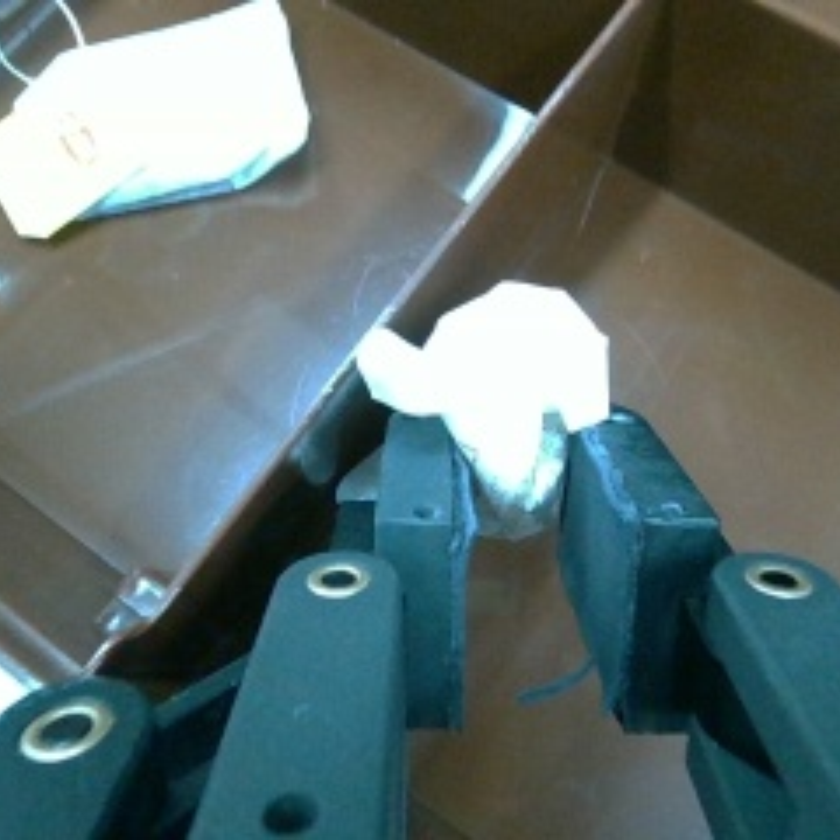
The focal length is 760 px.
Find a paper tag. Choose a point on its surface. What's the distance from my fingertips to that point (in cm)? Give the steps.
Where the fingertips would meet: at (509, 470), depth: about 11.4 cm
Paper tag: at (64, 173), depth: about 14.8 cm
Ahead = object depth - fingertip depth = 14.8 - 11.4 = 3.4 cm
Right of the fingertips: about -8.4 cm
Down from the fingertips: about -5.6 cm
Total distance = sqrt(ahead^2 + right^2 + down^2) = sqrt(3.4^2 + (-8.4)^2 + (-5.6)^2) = 10.7 cm
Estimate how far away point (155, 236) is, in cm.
15.1
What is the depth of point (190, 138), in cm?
14.9
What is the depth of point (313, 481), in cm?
8.8
